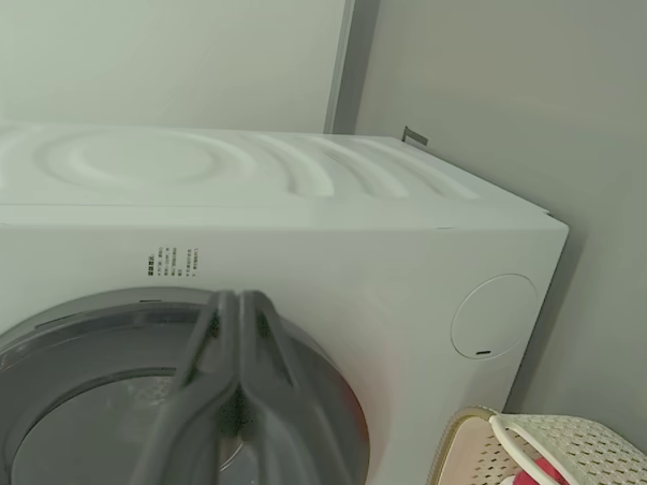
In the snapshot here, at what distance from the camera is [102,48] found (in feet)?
2.684

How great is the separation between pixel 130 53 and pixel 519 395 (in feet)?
2.430

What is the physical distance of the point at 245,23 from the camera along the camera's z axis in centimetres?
88.4

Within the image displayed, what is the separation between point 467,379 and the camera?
1.714ft

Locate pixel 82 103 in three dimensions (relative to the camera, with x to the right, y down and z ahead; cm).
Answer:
(-40.7, -23.9, 84.6)

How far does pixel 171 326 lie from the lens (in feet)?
1.160

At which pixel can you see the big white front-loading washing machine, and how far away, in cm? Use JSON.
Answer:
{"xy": [284, 238], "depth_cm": 38.4}

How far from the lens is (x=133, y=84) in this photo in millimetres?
856

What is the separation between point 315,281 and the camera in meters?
0.406

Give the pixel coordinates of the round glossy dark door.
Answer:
(17, 454)

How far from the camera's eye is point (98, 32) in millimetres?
808

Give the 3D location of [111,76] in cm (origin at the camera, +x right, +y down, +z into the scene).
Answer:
(-35.1, -27.9, 83.9)

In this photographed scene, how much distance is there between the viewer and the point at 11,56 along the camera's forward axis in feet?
2.527
